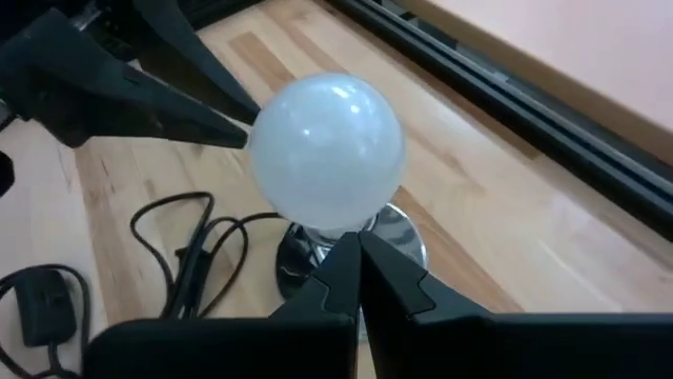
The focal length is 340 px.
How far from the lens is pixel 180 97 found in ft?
0.44

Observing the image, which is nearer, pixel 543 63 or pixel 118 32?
pixel 118 32

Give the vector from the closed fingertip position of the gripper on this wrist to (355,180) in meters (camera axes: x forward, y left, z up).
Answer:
(0.014, 0.003, 0.021)

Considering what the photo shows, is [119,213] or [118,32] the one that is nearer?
[118,32]

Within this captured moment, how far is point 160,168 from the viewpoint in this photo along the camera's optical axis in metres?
0.31

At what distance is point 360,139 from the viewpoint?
121mm

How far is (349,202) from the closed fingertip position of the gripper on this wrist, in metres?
0.02

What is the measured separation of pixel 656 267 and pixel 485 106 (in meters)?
0.16

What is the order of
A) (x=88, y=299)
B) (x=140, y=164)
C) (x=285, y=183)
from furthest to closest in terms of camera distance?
(x=140, y=164), (x=88, y=299), (x=285, y=183)

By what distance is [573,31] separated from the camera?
32.9cm

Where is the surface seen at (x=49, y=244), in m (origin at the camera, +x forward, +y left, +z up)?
(0.282, 0.237, -0.047)

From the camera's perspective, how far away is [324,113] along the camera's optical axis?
123mm

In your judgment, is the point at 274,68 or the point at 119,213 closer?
the point at 119,213

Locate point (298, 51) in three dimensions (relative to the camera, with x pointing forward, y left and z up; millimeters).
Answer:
(386, 42, 155)

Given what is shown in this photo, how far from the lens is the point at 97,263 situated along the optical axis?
0.27 metres

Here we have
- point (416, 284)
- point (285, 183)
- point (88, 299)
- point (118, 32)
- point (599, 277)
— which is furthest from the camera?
point (88, 299)

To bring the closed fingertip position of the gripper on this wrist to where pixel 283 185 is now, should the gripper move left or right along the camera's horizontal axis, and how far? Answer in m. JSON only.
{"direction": "left", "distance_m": 0.030}

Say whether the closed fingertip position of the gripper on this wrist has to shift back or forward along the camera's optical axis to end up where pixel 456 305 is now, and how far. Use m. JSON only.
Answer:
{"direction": "back", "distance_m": 0.047}

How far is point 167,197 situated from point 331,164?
0.22 meters

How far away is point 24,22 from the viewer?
117 millimetres

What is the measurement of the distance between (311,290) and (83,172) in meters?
0.35

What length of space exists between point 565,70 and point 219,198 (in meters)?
0.32

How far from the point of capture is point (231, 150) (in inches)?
12.36

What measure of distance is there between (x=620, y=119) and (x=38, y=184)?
1.702 ft

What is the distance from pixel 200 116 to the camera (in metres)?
0.14

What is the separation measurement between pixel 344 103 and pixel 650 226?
0.755 feet

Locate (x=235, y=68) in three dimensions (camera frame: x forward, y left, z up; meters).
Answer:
(0.385, 0.113, 0.134)
